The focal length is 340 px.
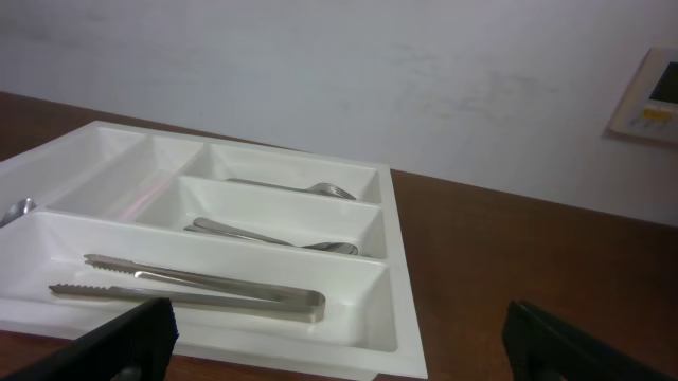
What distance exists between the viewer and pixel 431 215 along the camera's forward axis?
1.613 ft

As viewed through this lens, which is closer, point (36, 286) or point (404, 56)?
point (36, 286)

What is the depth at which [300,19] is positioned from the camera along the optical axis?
54.7cm

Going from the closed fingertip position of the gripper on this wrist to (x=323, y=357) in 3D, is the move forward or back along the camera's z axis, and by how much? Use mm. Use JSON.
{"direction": "forward", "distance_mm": 130}

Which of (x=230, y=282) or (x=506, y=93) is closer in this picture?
(x=230, y=282)

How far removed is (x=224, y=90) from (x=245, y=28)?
0.115 metres

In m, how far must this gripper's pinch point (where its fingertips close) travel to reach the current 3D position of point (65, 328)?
0.226

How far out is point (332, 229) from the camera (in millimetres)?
416

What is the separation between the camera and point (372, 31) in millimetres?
537

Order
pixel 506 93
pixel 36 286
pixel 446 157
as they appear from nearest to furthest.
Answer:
pixel 36 286, pixel 506 93, pixel 446 157

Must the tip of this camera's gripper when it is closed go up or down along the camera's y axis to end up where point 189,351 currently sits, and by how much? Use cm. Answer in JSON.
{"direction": "down", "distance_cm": 8.2}

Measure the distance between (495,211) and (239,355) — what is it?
1.439ft

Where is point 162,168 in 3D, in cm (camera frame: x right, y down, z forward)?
(-25.1, -2.9, 49.6)

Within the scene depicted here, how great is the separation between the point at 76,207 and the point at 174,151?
16.1 centimetres

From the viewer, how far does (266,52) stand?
0.577 m

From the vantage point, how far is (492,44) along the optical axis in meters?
0.519

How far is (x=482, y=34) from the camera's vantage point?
51.5cm

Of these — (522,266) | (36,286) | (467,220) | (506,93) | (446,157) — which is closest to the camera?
(36,286)

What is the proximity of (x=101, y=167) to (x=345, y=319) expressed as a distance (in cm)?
32.9

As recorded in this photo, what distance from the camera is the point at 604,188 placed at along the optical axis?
1.907ft

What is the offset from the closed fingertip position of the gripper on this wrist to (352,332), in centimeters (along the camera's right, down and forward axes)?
(1.5, 9.1, 20.6)

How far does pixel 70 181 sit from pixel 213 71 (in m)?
0.289

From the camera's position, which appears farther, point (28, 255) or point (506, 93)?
point (506, 93)

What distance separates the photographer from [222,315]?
11.60 inches

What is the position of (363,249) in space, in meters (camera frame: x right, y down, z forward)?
(0.033, 0.070, 0.401)

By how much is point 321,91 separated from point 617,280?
49.4 cm

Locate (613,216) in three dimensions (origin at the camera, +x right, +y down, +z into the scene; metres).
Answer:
(0.470, 0.046, 0.575)
